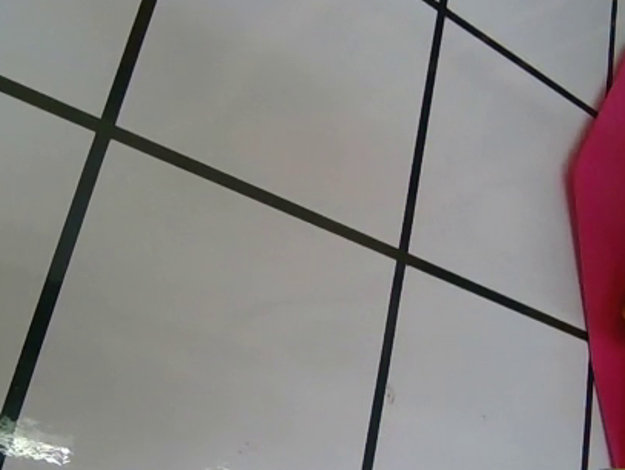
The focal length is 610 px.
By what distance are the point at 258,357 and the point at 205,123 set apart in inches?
2.63

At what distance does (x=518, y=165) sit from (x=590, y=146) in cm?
4.6

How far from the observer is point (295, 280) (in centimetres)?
17.6

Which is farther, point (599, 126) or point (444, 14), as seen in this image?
point (599, 126)

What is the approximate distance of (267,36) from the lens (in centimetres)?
18.9

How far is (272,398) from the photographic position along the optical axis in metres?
0.164

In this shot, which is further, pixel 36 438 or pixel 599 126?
pixel 599 126

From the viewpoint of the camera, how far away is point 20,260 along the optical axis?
0.138 meters

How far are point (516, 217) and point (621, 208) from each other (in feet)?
0.215

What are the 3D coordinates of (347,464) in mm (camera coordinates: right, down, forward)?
(10, 66, 172)

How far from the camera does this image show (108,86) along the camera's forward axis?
6.24 inches

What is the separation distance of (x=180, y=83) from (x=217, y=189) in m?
0.031

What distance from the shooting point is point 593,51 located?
0.284 meters

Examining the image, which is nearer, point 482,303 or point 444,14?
point 482,303

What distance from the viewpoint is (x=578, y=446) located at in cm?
22.6

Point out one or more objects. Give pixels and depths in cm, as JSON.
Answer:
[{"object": "glossy white grid-tiled tabletop", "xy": [255, 134], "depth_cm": 17.9}]

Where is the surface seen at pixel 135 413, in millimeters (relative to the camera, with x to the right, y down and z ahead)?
(-43, 44, 144)

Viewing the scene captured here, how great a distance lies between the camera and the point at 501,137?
9.38 inches
